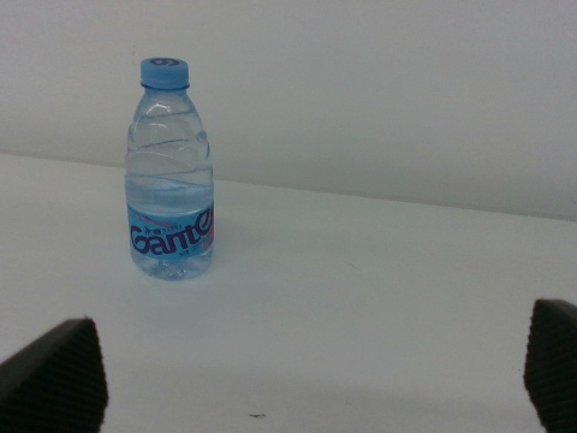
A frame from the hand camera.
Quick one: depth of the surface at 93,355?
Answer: around 0.117 metres
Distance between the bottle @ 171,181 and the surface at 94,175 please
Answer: around 0.243 metres
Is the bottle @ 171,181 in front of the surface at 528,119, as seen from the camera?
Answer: yep
